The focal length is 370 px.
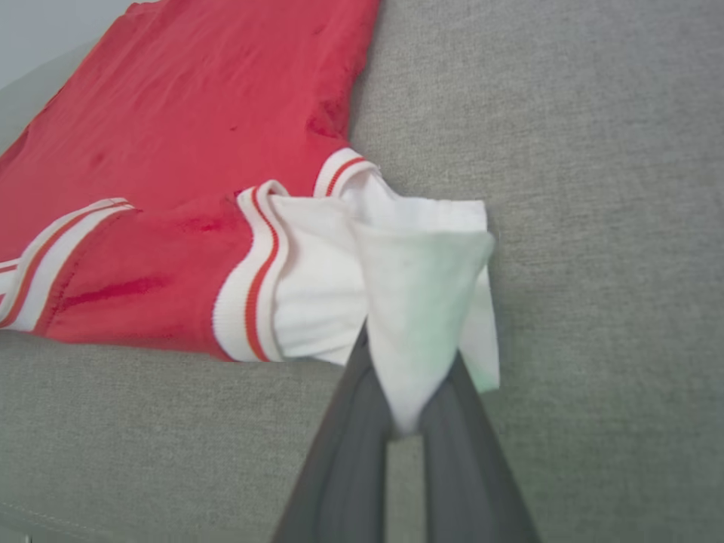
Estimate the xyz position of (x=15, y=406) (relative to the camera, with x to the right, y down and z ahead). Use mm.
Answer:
(-191, 75, 213)

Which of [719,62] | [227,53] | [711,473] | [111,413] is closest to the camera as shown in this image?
[711,473]

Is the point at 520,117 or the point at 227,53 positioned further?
the point at 227,53

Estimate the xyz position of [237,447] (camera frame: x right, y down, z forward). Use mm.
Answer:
(-48, 68, 147)

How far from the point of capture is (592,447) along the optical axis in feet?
0.335

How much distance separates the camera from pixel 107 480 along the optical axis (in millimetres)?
168

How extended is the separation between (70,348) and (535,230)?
0.241m

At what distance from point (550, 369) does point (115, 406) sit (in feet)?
0.625

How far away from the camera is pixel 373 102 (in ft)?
0.592

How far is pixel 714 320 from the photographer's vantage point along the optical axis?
0.328 feet

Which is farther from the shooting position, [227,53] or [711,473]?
[227,53]

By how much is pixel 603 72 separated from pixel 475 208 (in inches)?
3.37

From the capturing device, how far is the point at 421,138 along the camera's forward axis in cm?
16.1

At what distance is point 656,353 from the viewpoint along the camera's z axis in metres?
0.103

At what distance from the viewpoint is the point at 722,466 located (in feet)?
0.289

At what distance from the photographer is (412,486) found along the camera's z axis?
0.376ft

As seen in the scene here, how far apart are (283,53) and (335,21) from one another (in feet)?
0.121

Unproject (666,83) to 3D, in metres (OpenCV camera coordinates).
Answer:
(0.122, -0.076, 0.131)

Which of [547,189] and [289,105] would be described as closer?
[547,189]

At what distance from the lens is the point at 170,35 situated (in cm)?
31.3

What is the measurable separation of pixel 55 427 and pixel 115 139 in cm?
18.9

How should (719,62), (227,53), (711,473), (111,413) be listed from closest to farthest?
1. (711,473)
2. (719,62)
3. (111,413)
4. (227,53)

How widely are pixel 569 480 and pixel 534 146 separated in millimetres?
119
